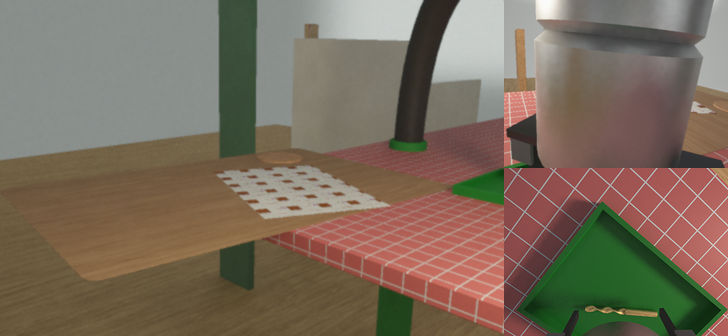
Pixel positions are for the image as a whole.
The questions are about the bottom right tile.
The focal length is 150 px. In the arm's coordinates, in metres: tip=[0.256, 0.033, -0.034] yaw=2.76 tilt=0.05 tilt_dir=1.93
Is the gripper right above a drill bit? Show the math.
Drill bit: pixel (623, 311)
Where the gripper would land: (617, 304)
Gap right in the picture ≈ 0.007 m
Gap up in the picture ≈ -0.007 m
Picture right, in the arm's axes = (cos(yaw), sin(yaw)) = (cos(2.76), sin(2.76)) = (-0.928, 0.372)
Picture up, in the arm's axes = (-sin(yaw), cos(yaw)) = (-0.372, -0.928)
Move = gap right · picture right + gap up · picture up = 0.007 · (-0.928, 0.372) + (-0.007) · (-0.372, -0.928) = (-0.004, 0.009) m
Target = tip + move = (0.256, 0.033) + (-0.004, 0.009) = (0.252, 0.042) m
Distance to move = √((-0.004)² + 0.009²) = 0.010 m
Lined up (within 0.02 m)? 0.010 < 0.02, so yes
